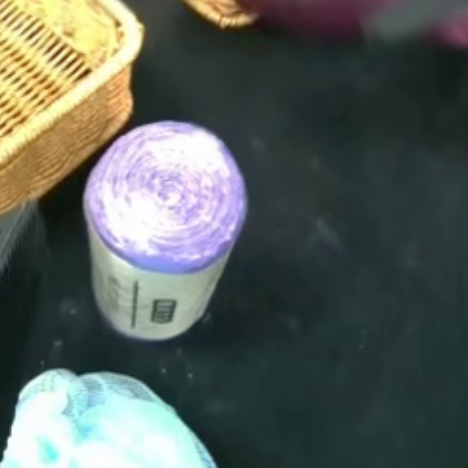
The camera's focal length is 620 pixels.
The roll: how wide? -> 2.3 inches
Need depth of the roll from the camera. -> 9.3 inches
